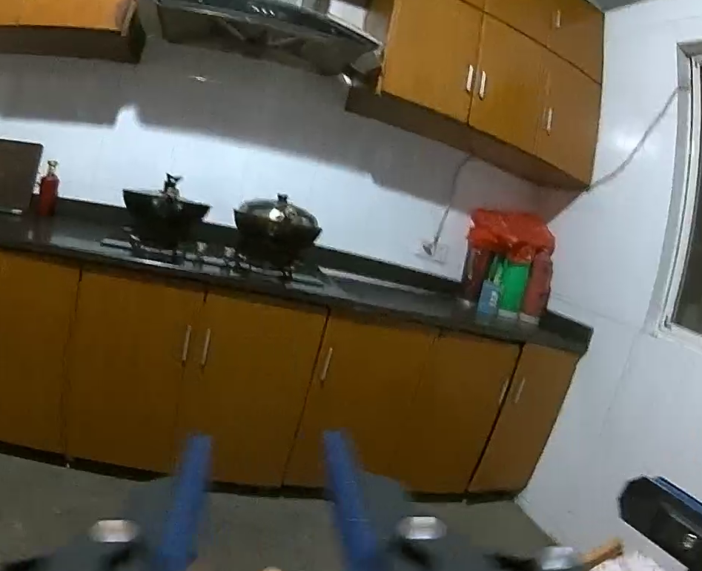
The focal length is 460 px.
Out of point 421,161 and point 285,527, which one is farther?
point 421,161

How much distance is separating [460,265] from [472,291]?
18.4 cm

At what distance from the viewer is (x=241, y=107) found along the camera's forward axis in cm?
174.5

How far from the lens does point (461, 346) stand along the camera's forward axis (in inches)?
62.64

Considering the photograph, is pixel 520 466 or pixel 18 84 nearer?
pixel 18 84

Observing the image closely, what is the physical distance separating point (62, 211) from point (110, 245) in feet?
1.68

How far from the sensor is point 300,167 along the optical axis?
1865 millimetres

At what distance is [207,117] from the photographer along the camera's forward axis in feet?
5.60

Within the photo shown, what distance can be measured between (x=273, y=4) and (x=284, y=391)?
1.27 meters

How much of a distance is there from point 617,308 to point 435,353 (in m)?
0.86

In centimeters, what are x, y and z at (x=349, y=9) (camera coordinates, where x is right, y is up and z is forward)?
(4.7, 124.8, 180.5)

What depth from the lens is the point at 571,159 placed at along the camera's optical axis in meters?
1.87

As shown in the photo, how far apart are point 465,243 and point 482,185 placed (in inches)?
11.98

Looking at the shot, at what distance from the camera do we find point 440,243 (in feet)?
7.00

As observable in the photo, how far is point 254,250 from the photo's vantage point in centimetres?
156.6

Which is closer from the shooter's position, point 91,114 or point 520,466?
point 91,114

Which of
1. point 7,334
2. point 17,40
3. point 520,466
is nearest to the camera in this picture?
point 7,334

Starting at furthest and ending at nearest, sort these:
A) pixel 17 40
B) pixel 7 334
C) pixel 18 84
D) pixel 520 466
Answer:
1. pixel 520 466
2. pixel 18 84
3. pixel 17 40
4. pixel 7 334

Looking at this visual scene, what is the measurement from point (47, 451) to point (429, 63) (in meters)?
1.95

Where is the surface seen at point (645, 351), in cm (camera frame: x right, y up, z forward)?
(116.8, -21.8, 151.0)

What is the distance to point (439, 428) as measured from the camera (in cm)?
163.6

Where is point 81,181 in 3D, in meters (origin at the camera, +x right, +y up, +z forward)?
(-1.058, 0.446, 1.575)

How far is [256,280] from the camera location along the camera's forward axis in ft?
4.36
